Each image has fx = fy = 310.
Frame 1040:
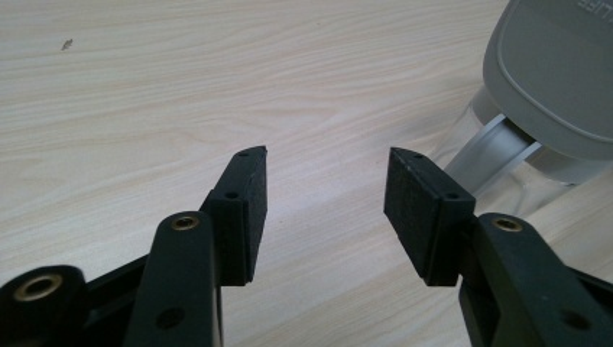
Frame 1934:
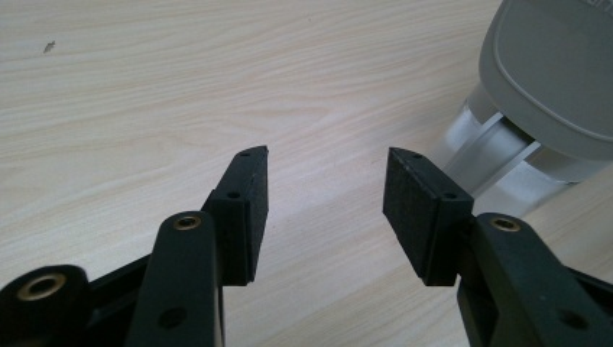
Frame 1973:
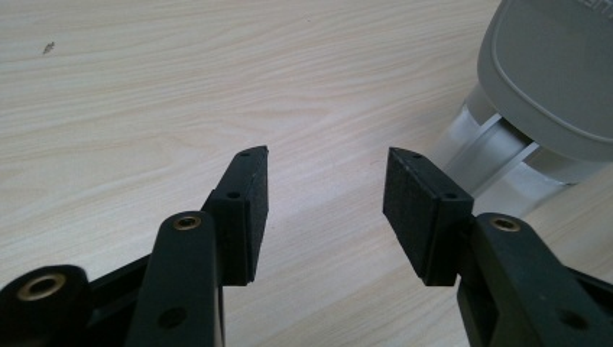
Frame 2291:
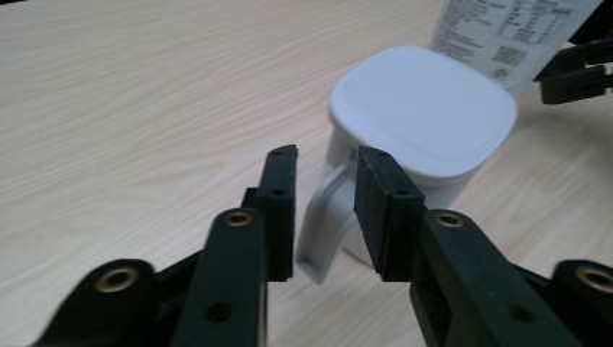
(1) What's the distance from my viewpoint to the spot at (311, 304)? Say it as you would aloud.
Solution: twenty centimetres
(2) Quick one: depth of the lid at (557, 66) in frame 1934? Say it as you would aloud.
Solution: eleven centimetres
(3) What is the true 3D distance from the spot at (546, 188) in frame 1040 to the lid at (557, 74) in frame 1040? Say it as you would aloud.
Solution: seven centimetres
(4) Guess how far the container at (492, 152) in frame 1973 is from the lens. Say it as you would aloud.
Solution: fourteen centimetres
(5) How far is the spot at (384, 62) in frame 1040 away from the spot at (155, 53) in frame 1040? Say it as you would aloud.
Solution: twenty-one centimetres
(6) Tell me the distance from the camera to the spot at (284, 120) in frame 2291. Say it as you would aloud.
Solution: twenty-nine centimetres
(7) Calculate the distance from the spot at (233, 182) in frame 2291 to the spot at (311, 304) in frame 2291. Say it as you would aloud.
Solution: eleven centimetres
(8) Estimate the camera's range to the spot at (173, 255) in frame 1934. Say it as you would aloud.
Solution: six centimetres
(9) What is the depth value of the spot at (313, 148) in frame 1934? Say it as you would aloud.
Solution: twenty-three centimetres
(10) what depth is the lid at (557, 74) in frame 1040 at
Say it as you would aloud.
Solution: twelve centimetres
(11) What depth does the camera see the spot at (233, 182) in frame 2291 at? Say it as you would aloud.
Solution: twenty-five centimetres
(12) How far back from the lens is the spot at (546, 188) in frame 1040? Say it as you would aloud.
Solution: seventeen centimetres
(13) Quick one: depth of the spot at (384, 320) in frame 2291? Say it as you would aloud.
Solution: nineteen centimetres
